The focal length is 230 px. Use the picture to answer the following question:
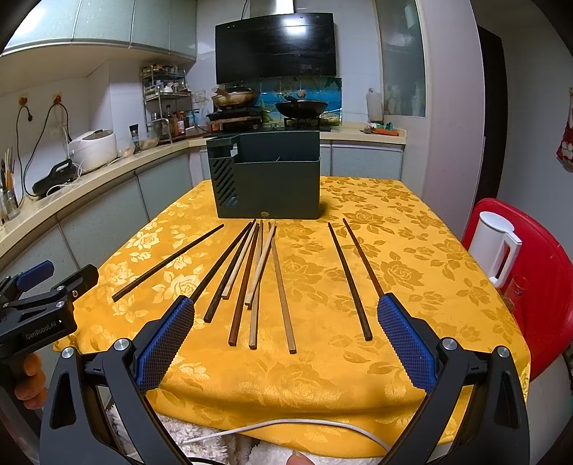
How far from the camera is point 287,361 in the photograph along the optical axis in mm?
184

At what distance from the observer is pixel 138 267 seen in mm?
313

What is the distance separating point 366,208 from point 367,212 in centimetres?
2.0

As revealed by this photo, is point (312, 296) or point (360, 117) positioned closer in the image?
point (312, 296)

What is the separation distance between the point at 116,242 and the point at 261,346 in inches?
32.10

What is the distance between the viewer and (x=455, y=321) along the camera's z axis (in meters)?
0.20

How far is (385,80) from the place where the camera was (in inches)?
47.17

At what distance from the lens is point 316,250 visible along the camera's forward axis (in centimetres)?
34.3

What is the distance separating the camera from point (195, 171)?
1240 millimetres

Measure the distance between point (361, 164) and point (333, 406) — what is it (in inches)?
44.16

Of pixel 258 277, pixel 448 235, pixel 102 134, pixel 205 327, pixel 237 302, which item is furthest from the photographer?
pixel 102 134

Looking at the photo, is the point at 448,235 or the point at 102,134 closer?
the point at 448,235

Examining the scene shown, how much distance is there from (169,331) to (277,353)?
14.1cm

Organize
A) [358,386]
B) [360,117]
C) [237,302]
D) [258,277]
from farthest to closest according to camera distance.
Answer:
[360,117], [258,277], [237,302], [358,386]

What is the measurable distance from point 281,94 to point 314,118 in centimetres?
41.0

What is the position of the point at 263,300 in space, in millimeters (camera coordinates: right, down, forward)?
(-27, 79, 255)

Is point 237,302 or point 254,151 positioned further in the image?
point 254,151

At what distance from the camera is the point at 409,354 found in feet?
0.23

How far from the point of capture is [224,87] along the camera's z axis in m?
1.43

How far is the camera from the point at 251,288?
0.26 metres

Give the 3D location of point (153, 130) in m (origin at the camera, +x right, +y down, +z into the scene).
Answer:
(-0.910, -0.702, 1.235)

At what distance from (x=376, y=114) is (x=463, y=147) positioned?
77.0 cm

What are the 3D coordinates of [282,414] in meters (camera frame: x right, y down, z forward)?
(-0.003, 0.150, 0.141)
